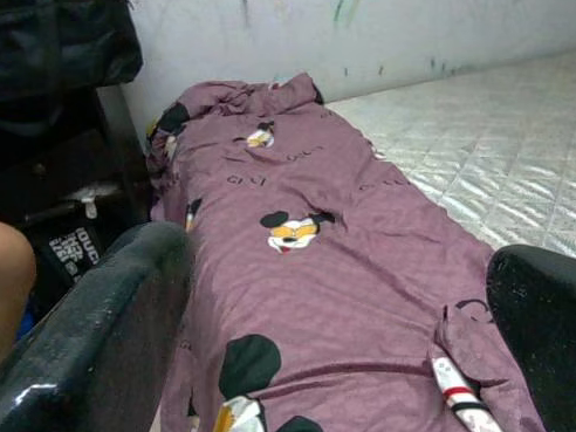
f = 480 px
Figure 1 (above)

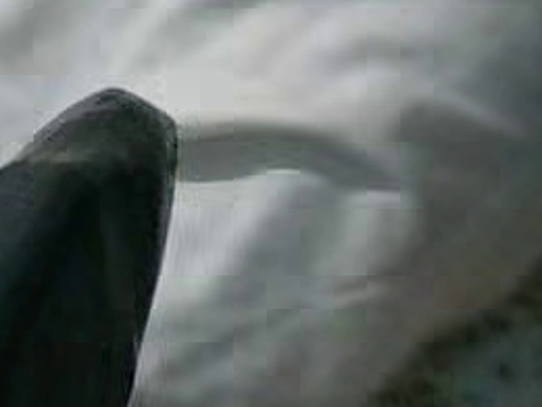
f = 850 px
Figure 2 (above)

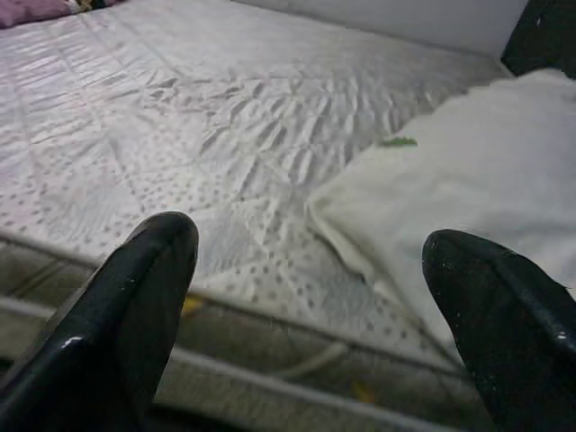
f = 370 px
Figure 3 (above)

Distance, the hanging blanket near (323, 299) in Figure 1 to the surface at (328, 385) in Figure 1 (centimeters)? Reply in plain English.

A string stretched from the hanging blanket near (323, 299) in Figure 1 to the surface at (328, 385) in Figure 1 would measure 14.2 centimetres.

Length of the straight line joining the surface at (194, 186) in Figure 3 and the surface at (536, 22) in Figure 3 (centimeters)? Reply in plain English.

Going straight from the surface at (194, 186) in Figure 3 to the surface at (536, 22) in Figure 3 covers 116.9 centimetres.

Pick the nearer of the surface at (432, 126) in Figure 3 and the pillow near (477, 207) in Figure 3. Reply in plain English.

Between the surface at (432, 126) in Figure 3 and the pillow near (477, 207) in Figure 3, the one more in the foreground is the pillow near (477, 207) in Figure 3.

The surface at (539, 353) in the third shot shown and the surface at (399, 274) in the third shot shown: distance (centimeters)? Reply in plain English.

The real-world distance between the surface at (539, 353) in the third shot shown and the surface at (399, 274) in the third shot shown is approximately 28.8 centimetres.

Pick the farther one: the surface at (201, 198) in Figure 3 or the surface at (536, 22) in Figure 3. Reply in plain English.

Between the surface at (201, 198) in Figure 3 and the surface at (536, 22) in Figure 3, the greater distance from the camera belongs to the surface at (536, 22) in Figure 3.

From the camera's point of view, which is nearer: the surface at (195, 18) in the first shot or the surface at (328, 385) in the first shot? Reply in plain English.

Between the surface at (195, 18) in the first shot and the surface at (328, 385) in the first shot, the one that comes first in depth is the surface at (328, 385) in the first shot.

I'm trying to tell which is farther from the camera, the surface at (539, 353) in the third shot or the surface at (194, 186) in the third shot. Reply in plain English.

Of the pair the surface at (539, 353) in the third shot and the surface at (194, 186) in the third shot, the one farther out is the surface at (194, 186) in the third shot.

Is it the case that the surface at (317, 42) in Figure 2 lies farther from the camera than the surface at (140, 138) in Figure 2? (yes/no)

yes

